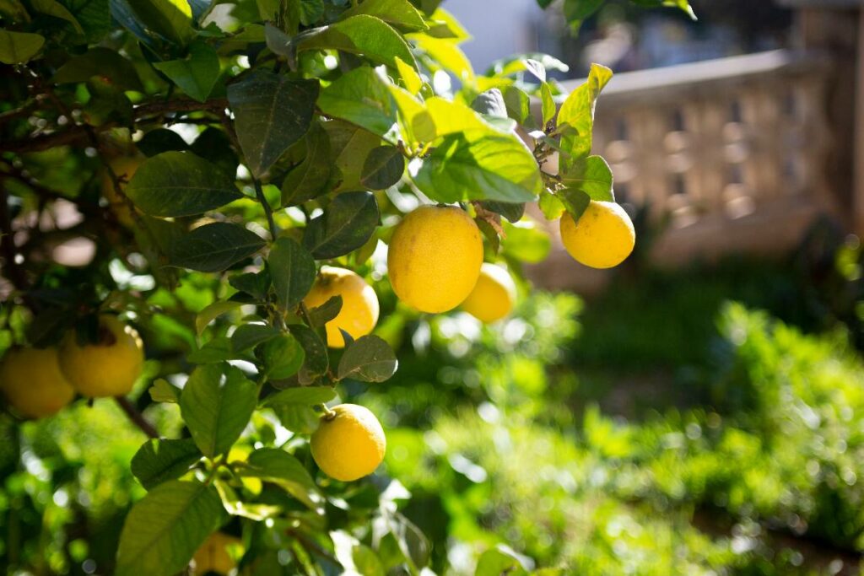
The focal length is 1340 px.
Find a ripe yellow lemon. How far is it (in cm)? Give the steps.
Pixel: (434, 258)
Opposite edges: (421, 310), (448, 207)
Span in the image = √((448 - 421)² + (310 - 207)²) = 106 px
Physical span ≈ 8.2 cm
Depth = focal length × physical span / span in the image = 1340 × 8.2 / 106 = 103.7 cm
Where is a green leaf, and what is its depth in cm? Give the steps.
Pixel: (479, 170)
Opposite edges: (419, 170), (539, 171)
Span in the image = √((539 - 419)² + (171 - 170)²) = 120 px
Physical span ≈ 8.2 cm
Depth = focal length × physical span / span in the image = 1340 × 8.2 / 120 = 91.6 cm
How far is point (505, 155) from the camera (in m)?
0.90
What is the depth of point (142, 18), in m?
1.08
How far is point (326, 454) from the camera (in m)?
1.06
